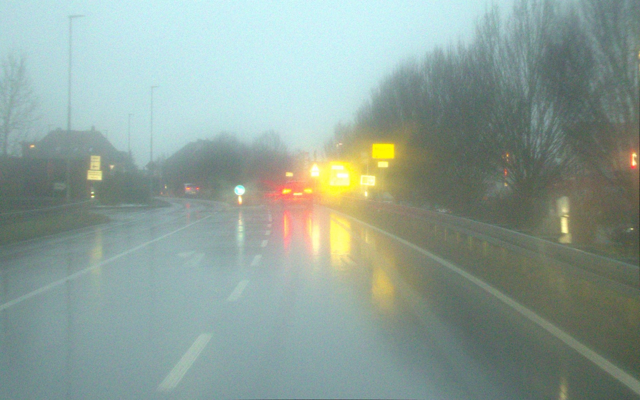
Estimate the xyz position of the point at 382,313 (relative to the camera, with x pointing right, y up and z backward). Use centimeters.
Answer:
(274, -493, -4836)

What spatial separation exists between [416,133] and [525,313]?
35144 mm

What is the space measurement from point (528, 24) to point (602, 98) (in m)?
12.1

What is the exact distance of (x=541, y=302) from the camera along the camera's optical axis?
13752 mm

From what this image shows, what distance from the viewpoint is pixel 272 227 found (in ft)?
229

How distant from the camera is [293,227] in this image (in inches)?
2595

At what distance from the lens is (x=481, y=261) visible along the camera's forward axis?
824 inches

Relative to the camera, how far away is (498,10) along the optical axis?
33401 mm

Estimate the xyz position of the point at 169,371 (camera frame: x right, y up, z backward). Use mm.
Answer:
(-1170, -1380, -9016)

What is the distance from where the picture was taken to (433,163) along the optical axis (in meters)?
48.2

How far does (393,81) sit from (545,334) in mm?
36425

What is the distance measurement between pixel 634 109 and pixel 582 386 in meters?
9.61

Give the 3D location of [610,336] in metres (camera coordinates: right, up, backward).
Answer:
(2.86, -1.37, -11.16)

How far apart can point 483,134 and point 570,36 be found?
10.1 metres

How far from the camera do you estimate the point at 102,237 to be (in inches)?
2821

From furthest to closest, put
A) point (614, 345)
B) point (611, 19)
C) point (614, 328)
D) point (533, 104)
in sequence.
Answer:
1. point (533, 104)
2. point (611, 19)
3. point (614, 328)
4. point (614, 345)

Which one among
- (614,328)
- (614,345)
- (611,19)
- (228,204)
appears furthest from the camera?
(228,204)

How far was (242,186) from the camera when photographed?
69.6 metres

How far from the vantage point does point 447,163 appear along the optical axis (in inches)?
1896

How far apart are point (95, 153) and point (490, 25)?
42.2 meters

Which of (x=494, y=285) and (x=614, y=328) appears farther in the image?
(x=494, y=285)

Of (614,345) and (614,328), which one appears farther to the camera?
(614,328)
